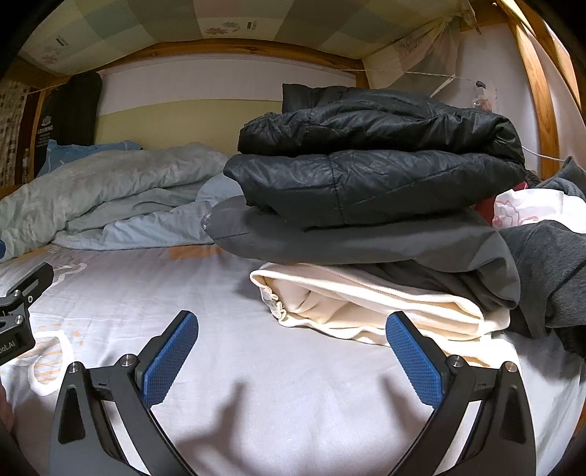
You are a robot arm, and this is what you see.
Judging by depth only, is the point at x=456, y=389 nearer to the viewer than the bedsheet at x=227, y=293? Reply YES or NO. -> YES
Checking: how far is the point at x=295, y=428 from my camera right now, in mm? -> approx. 116 mm
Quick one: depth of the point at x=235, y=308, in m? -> approx. 0.262 m
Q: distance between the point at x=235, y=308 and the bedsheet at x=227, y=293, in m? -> approx. 0.041 m
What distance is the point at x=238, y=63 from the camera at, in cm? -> approx. 83.7 cm
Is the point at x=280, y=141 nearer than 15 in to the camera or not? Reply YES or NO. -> YES
